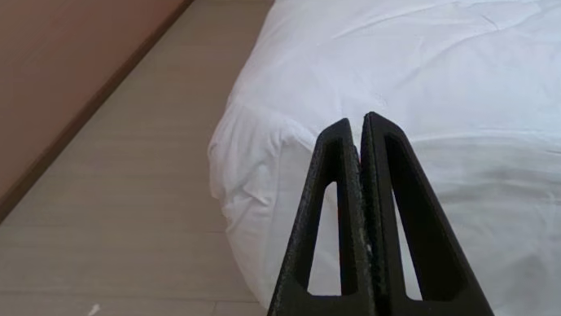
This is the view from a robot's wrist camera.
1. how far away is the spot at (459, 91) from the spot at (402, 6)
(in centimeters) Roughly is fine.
22
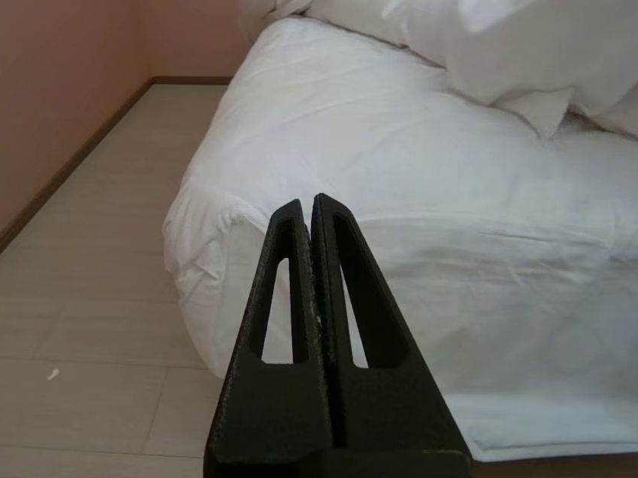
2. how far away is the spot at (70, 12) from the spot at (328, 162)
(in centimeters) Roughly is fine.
160
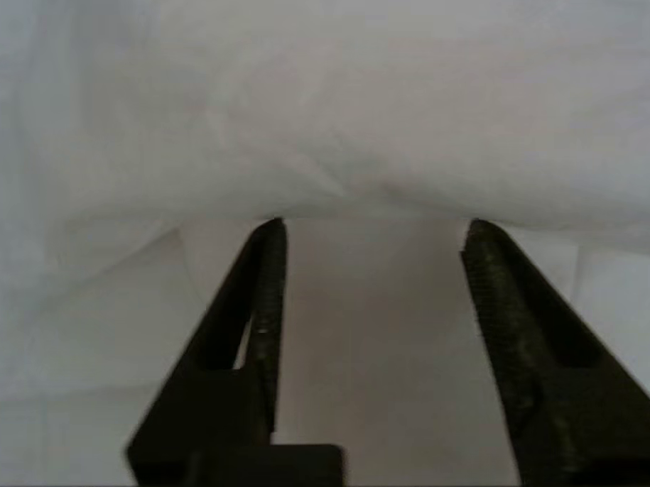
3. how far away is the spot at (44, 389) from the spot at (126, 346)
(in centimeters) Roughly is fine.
3
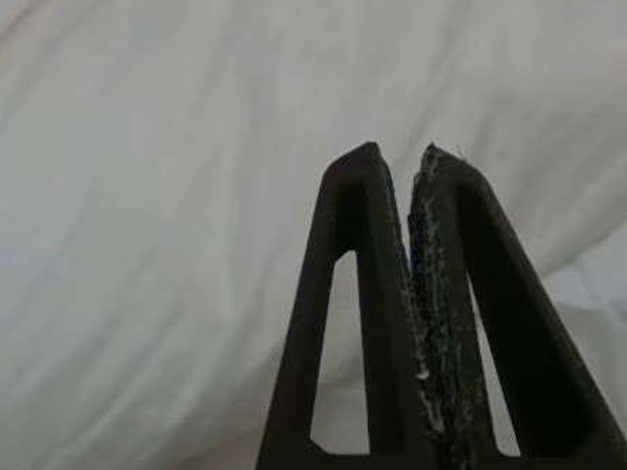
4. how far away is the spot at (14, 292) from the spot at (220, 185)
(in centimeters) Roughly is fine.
10
